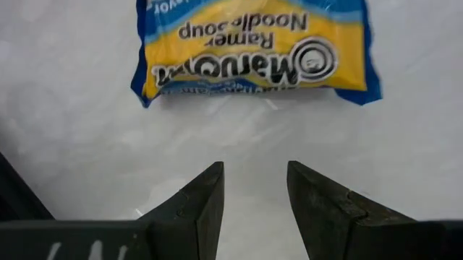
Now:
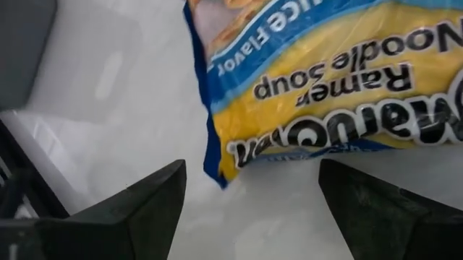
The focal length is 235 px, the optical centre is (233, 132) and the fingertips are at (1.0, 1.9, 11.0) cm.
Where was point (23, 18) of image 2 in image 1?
out of view
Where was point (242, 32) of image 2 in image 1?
out of view
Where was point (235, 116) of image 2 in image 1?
[162, 47]
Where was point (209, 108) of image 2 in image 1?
[143, 39]
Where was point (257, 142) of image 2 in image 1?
[174, 69]
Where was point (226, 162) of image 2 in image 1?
[149, 82]
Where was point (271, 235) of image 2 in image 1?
[179, 146]
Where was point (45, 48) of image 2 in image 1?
out of view
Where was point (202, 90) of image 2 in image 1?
[140, 24]
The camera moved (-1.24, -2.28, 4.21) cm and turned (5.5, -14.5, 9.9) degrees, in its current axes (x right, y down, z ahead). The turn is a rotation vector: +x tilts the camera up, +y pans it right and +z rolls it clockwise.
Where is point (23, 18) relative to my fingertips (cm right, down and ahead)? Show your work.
In image 1: out of view, so can't triangulate
Estimated depth ~ 18.2 cm
Right of the camera ~ -16.4 cm
Down from the camera ~ -8.9 cm
Offset = (right, down, depth) - fingertips = (-16.4, -8.9, 18.2) - (1.0, 1.9, 11.0) = (-17.4, -10.8, 7.2) cm
If I closed now, would that point be between the fingertips? no
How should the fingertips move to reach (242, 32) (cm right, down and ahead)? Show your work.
In image 1: out of view, so can't triangulate
Estimated depth ~ 9.2 cm
Right of the camera = (x - centre x) * depth / focal length = (242 - 233) * 9.2 / 235 = 0.4 cm
Down from the camera = (y - centre y) * depth / focal length = (32 - 132) * 9.2 / 235 = -3.9 cm
Offset = (right, down, depth) - fingertips = (0.4, -3.9, 9.2) - (1.0, 1.9, 11.0) = (-0.6, -5.8, -1.8) cm
If I closed now, would that point be between the fingertips? no
